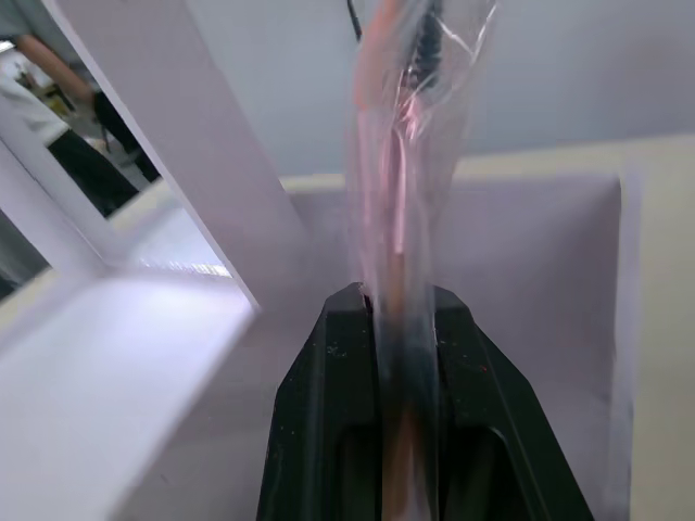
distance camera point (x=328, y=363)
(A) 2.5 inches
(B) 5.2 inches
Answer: A
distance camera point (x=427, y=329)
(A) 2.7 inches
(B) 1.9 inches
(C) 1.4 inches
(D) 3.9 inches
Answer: A
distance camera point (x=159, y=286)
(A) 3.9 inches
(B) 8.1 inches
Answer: B
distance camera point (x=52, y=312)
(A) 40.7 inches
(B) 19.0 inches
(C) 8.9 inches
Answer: C
